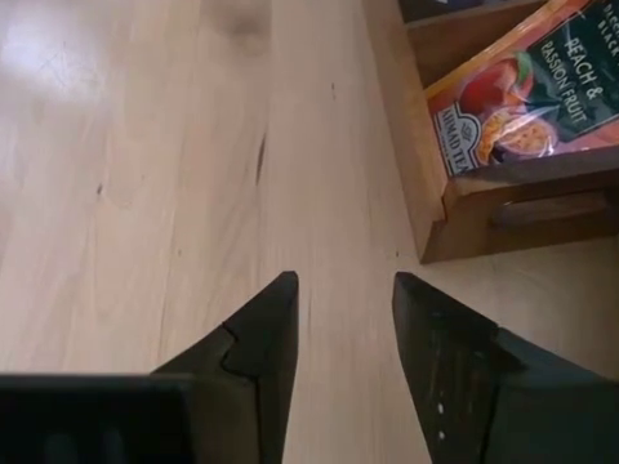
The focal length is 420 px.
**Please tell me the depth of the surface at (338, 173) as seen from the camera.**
approx. 20.2 centimetres

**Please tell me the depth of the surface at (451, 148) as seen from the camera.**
approx. 17.4 centimetres

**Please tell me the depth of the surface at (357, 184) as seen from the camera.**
approx. 19.8 centimetres

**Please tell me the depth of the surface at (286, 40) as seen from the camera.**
approx. 23.9 centimetres

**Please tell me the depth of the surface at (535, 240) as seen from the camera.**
approx. 16.4 centimetres

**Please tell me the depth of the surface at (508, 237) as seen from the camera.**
approx. 15.7 centimetres

